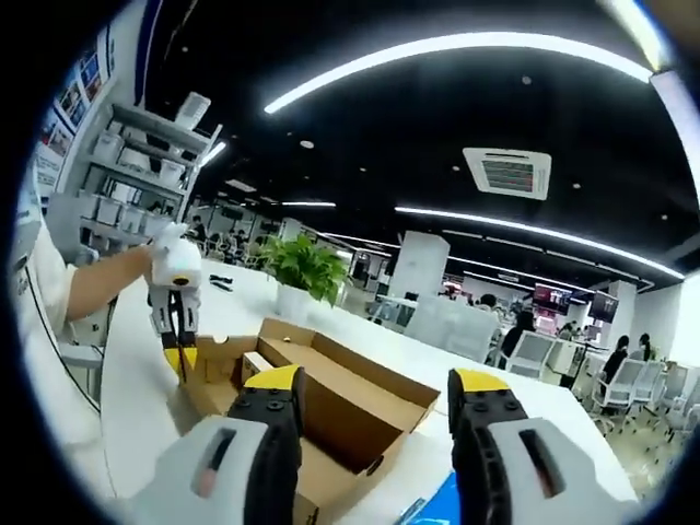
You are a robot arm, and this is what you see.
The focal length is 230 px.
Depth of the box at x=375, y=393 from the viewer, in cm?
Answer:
That's 33.6 cm.
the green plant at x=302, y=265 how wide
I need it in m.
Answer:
Something like 0.174 m.
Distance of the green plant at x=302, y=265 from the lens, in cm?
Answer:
Roughly 80.6 cm from the viewpoint.
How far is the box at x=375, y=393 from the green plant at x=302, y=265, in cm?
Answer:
approx 57.3 cm
